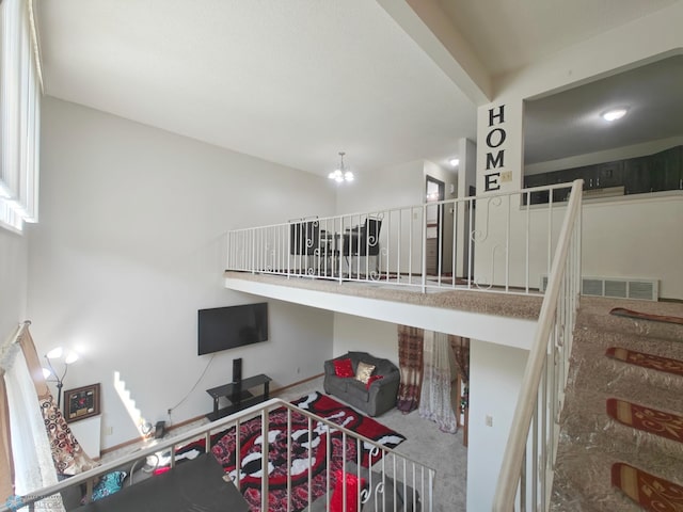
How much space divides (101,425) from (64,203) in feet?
9.52

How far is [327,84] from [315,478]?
4.68 meters

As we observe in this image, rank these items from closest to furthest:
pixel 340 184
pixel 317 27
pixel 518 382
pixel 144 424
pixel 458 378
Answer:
pixel 317 27
pixel 518 382
pixel 144 424
pixel 458 378
pixel 340 184

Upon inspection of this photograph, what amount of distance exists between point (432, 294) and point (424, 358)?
3609mm

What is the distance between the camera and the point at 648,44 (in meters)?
2.17

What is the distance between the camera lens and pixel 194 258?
4598mm

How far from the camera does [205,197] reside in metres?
4.69

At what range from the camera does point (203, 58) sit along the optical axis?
264 centimetres

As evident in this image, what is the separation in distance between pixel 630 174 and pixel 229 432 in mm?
7026

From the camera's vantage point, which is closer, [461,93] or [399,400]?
[461,93]

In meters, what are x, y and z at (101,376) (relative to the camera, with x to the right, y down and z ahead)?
(-3.18, 1.59, 3.74)

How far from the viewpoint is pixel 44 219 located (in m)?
3.33

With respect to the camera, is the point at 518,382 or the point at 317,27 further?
the point at 518,382

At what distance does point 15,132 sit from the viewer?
1.57 m

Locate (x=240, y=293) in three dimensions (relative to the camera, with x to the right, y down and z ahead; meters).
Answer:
(-1.87, 0.70, 5.21)

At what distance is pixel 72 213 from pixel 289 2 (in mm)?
3587

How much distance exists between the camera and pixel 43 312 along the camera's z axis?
3.34 m

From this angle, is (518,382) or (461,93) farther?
(461,93)

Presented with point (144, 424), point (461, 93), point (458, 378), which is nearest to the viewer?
point (461, 93)

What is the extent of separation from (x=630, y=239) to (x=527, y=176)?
3295mm

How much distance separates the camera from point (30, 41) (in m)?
2.14

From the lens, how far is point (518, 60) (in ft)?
8.78

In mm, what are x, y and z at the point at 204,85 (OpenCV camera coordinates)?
(-1500, -1862, 3080)
